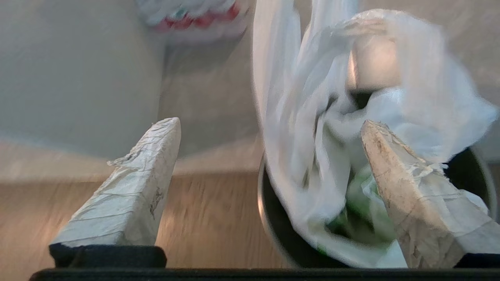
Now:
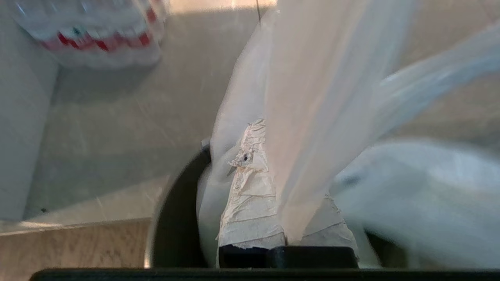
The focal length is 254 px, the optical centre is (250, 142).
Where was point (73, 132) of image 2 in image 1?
[180, 99]
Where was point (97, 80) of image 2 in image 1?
[195, 54]
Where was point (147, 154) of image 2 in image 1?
[238, 117]
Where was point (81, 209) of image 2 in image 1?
[192, 161]
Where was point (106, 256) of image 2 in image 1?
[212, 197]
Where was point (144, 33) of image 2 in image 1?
[231, 7]
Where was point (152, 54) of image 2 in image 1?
[238, 26]
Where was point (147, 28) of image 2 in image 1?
[233, 1]
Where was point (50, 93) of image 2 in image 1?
[162, 68]
